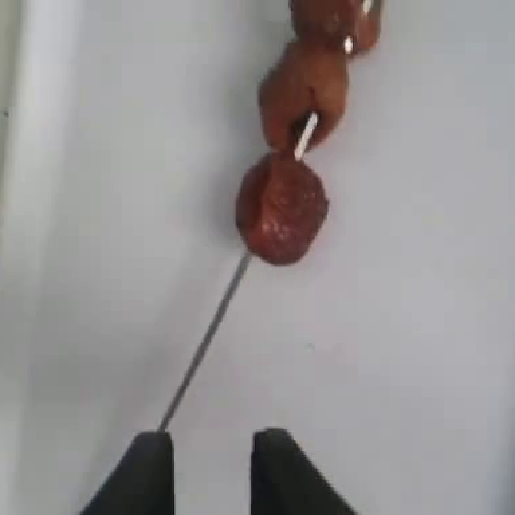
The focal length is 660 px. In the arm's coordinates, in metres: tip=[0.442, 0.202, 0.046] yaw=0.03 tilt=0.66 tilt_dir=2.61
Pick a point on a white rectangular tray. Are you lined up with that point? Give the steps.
White rectangular tray: at (444, 354)
Spot straight below the gripper: (337, 423)
Gap right in the image ≈ 0.026 m
Gap up in the image ≈ 0.020 m
Image right, in the arm's axes = (cos(yaw), sin(yaw)) = (cos(0.03), sin(0.03)) = (1.000, 0.030)
Image up, in the arm's axes = (-sin(yaw), cos(yaw)) = (-0.030, 1.000)
Move = gap right × image right + gap up × image up = 0.026 × (1.000, 0.030) + 0.020 × (-0.030, 1.000) = (0.025, 0.021) m
New position = tip + move = (0.442, 0.202) + (0.025, 0.021) = (0.467, 0.223) m
Distance to move = √(0.025² + 0.021²) = 0.033 m
Lined up (within 0.02 m)? 0.033 ≥ 0.02, so no
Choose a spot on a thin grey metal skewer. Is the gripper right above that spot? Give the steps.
Thin grey metal skewer: at (239, 275)
Spot straight below the gripper: (337, 423)
Gap right in the image ≈ -0.029 m
Gap up in the image ≈ 0.038 m
Image right, in the arm's axes = (cos(yaw), sin(yaw)) = (cos(0.03), sin(0.03)) = (1.000, 0.030)
Image up, in the arm's axes = (-sin(yaw), cos(yaw)) = (-0.030, 1.000)
Move = gap right × image right + gap up × image up = -0.029 × (1.000, 0.030) + 0.038 × (-0.030, 1.000) = (-0.030, 0.037) m
New position = tip + move = (0.442, 0.202) + (-0.030, 0.037) = (0.412, 0.239) m
Distance to move = √((-0.030)² + 0.037²) = 0.048 m
Lined up (within 0.02 m)? 0.048 ≥ 0.02, so no
